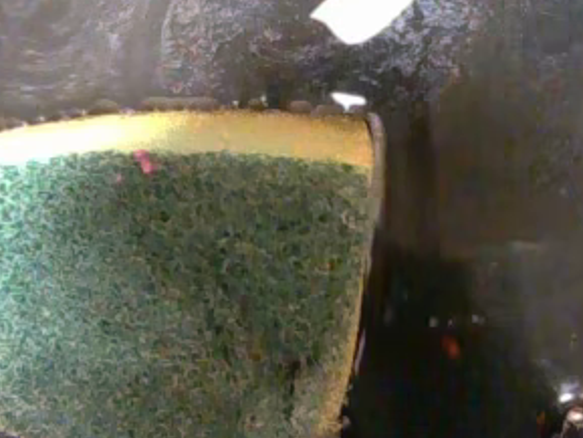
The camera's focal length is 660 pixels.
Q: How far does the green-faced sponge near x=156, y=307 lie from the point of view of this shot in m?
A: 0.092 metres.
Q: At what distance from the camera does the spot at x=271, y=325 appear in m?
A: 0.094 metres.
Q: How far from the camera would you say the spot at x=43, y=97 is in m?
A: 0.097 metres.
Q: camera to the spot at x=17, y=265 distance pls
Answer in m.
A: 0.090 metres.
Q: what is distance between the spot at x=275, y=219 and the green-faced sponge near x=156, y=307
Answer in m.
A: 0.021 metres.
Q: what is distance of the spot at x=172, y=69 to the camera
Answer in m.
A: 0.096 metres.
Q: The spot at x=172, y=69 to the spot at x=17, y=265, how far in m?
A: 0.036 metres.
